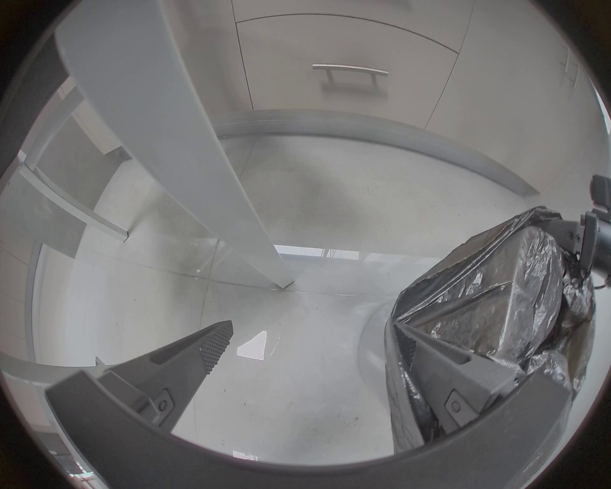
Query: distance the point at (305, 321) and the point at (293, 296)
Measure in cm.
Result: 4.8
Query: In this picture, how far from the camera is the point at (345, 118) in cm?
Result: 37.8
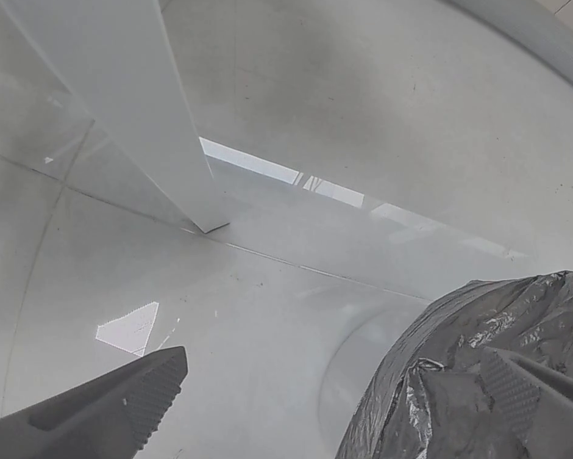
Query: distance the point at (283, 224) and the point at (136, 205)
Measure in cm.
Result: 14.0
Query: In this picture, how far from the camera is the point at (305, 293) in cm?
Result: 29.3
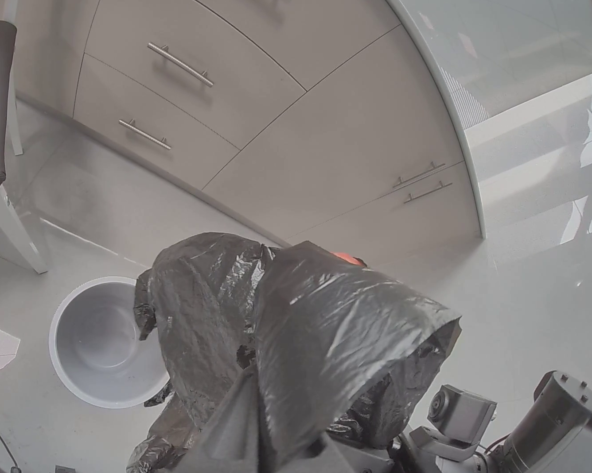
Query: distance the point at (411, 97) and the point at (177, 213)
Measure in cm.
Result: 73.9
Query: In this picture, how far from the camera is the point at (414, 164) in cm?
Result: 55.6
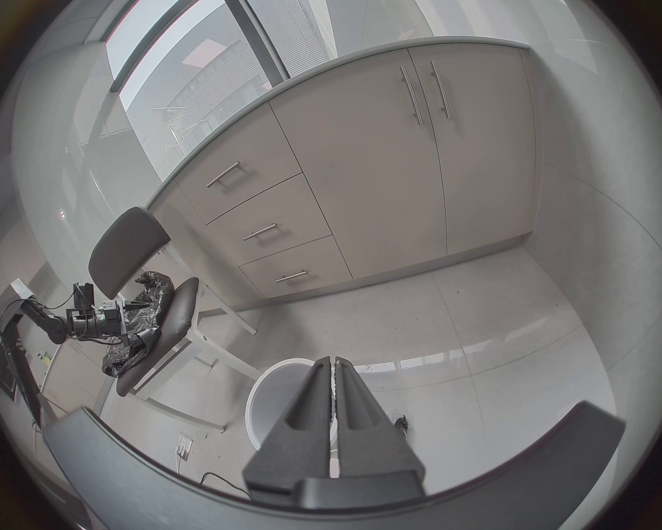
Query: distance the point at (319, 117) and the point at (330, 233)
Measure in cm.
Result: 34.9
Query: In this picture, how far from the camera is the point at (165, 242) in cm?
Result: 53.1
